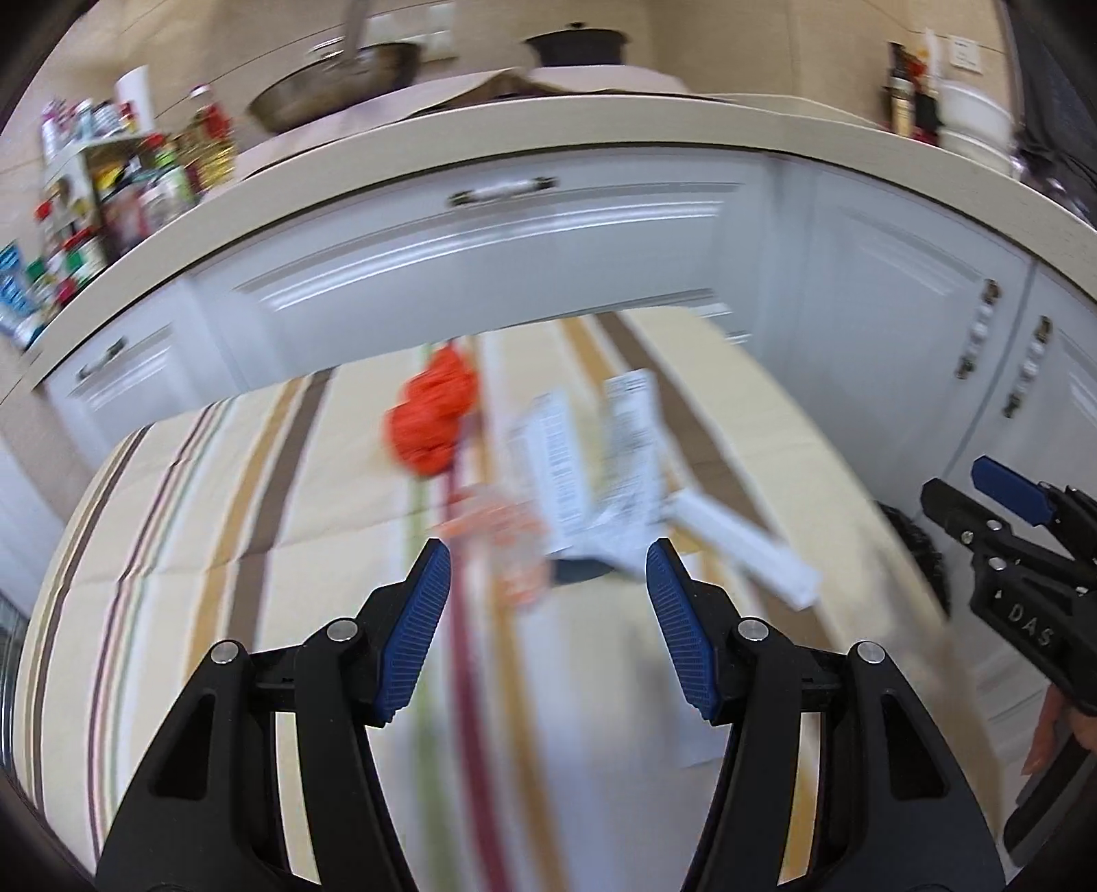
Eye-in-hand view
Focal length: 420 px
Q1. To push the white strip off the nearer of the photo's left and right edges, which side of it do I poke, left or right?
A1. left

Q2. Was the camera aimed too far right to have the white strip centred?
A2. no

